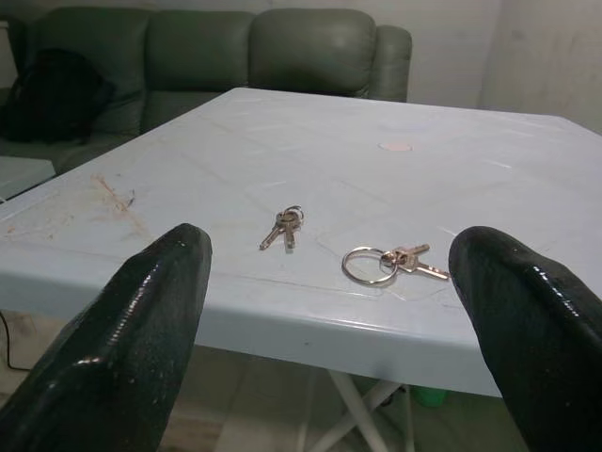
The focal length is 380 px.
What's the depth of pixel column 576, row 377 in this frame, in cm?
Roughly 6.0 centimetres.

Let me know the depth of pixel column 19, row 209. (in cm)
Roughly 35.2 centimetres.

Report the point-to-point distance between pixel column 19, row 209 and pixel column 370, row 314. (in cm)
Roughly 33.0 centimetres.

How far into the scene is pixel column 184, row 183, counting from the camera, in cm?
Roughly 42.0 centimetres.

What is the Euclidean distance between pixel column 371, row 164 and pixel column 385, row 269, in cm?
Roughly 23.9 centimetres.

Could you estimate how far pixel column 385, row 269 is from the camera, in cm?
Roughly 28.4 centimetres.

